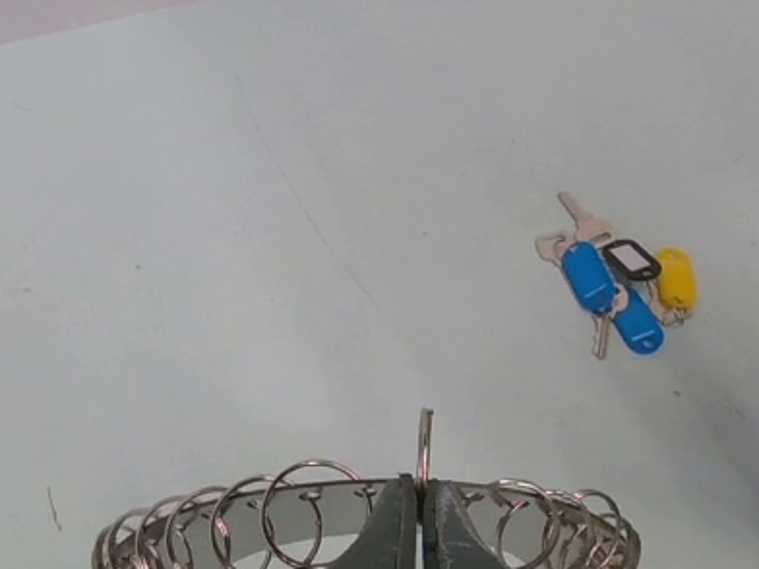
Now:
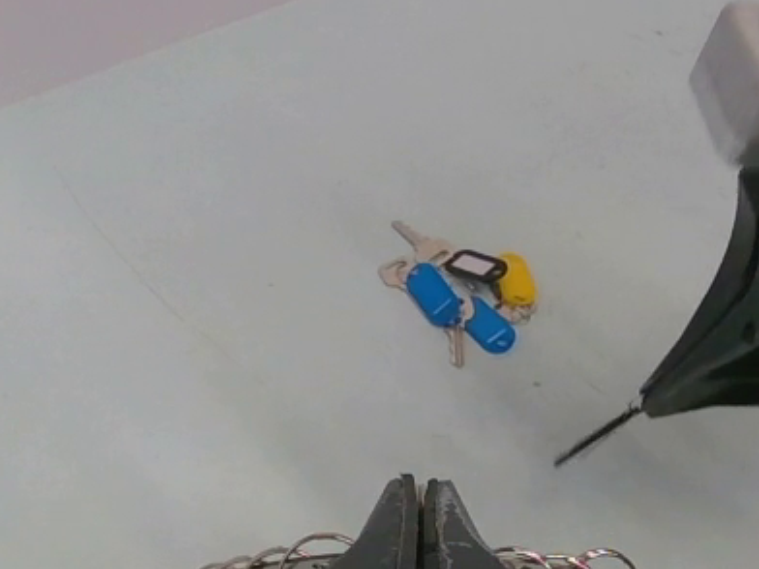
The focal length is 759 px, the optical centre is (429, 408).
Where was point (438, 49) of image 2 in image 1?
[641, 17]
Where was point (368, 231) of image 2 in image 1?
[532, 197]
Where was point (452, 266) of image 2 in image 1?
[610, 252]
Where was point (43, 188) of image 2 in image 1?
[218, 92]
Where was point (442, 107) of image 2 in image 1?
[633, 80]
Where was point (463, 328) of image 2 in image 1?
[612, 318]
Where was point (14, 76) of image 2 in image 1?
out of view
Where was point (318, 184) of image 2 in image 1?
[489, 138]
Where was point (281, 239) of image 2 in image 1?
[442, 188]
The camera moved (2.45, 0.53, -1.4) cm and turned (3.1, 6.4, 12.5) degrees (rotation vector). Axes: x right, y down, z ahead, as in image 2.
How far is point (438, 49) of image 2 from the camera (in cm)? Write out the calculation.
Same point in image 1: (641, 17)
Lens distortion: small
With the camera's turn undone = (641, 17) rotated by (-3.1, -6.4, -12.5) degrees = (468, 48)
Parallax in x = 468 − 438 = 30 px
Pixels from centre = 468 − 429 = 39 px
Depth = (focal length × move right − pixels from centre × move ahead) / parallax = (759 × 2.45 − 39 × (-1.4)) / 30 = (1859.55 − (-54.6)) / 30 = 1914.15 / 30 = 63.8 cm
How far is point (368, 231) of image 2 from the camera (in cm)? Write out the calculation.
Same point in image 1: (532, 197)
Lens distortion: small
With the camera's turn undone = (532, 197) rotated by (-3.1, -6.4, -12.5) degrees = (404, 234)
Parallax in x = 404 − 368 = 36 px
Pixels from centre = 404 − 429 = -25 px
Depth = (focal length × move right − pixels from centre × move ahead) / parallax = (759 × 2.45 − (-25) × (-1.4)) / 36 = (1859.55 − 35) / 36 = 1824.55 / 36 = 50.7 cm
